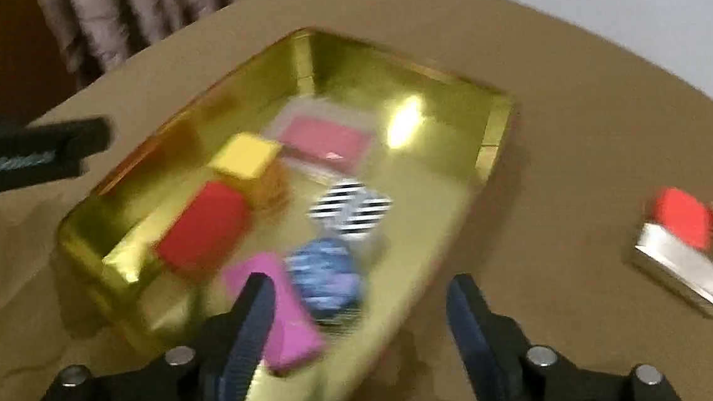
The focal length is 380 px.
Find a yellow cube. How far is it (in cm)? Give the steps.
Location: (246, 161)
Endpoints: (228, 140), (286, 195)
Size in pixels = √((286 − 228)² + (195 − 140)²) = 80 px
Real size ≈ 5.0 cm
Distance = focal length × real size / size in pixels = 380 × 5.0 / 80 = 23.8 cm
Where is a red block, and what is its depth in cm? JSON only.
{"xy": [215, 220], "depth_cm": 21.1}
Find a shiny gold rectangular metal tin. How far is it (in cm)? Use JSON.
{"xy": [440, 125], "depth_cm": 26.5}
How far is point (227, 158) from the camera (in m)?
0.222
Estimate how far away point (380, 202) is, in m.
0.207
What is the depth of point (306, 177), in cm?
24.3
